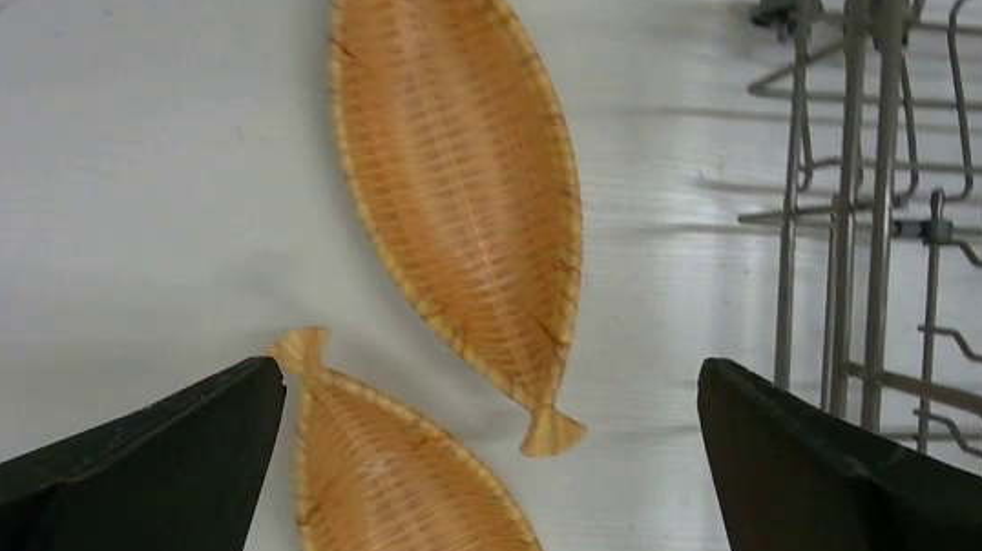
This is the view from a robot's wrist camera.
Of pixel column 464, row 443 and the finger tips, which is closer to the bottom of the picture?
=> pixel column 464, row 443
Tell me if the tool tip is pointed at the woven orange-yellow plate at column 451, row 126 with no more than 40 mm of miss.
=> no
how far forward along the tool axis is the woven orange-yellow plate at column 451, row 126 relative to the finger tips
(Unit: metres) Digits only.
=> 0.21
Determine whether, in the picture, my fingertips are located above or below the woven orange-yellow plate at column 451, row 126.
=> below
